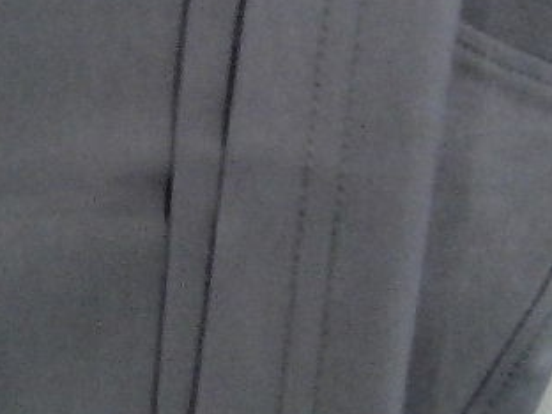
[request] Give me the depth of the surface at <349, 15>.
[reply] 151 mm.
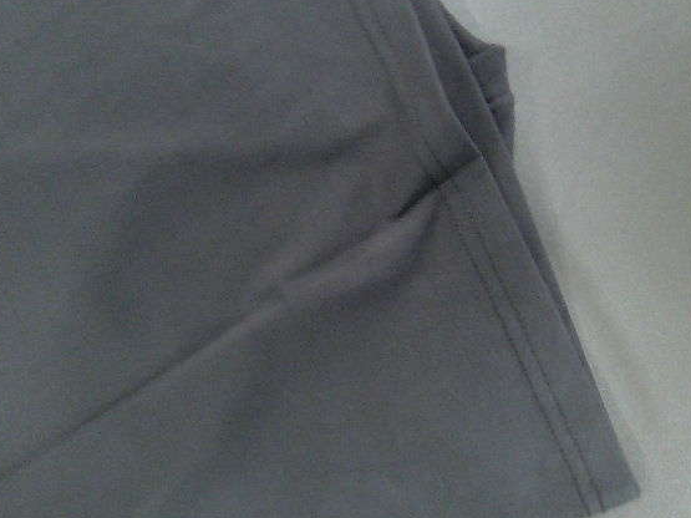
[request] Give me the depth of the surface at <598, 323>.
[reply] 220 mm.
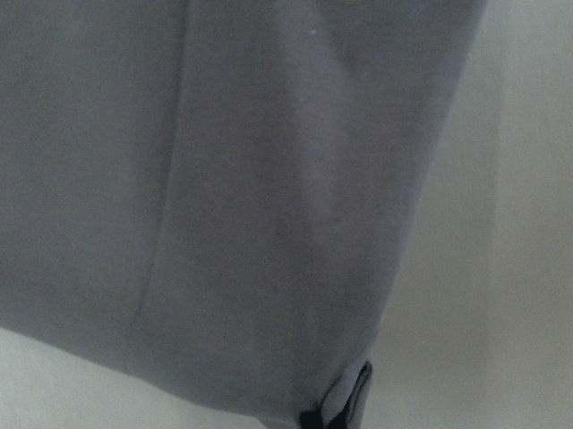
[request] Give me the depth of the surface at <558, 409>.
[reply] 165 mm.
